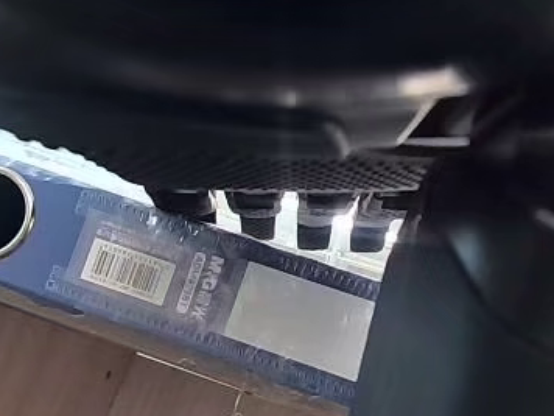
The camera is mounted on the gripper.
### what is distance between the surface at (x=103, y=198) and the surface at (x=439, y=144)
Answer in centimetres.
Roughly 12.2 centimetres.

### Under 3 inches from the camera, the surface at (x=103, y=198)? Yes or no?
No

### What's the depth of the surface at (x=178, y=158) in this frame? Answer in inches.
The depth is 2.7 inches.

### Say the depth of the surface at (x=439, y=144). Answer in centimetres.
Roughly 6.2 centimetres from the viewpoint.

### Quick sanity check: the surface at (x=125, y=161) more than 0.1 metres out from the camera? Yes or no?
No

